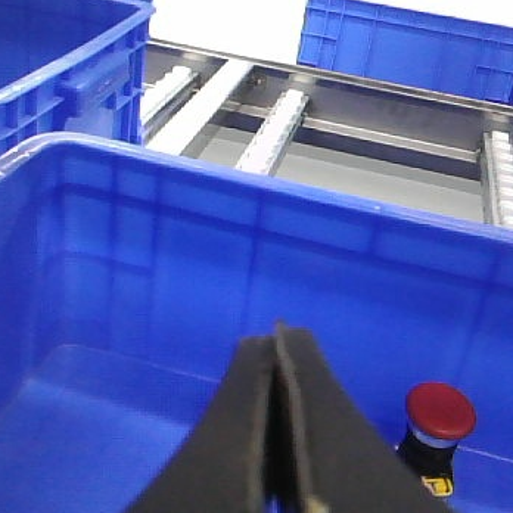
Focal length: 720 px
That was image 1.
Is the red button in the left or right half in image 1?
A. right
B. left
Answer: A. right
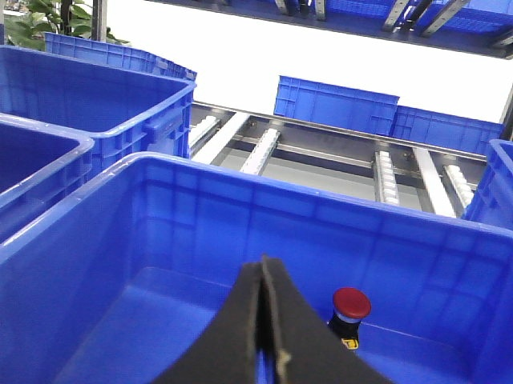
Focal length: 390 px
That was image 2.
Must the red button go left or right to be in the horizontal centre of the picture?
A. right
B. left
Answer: B. left
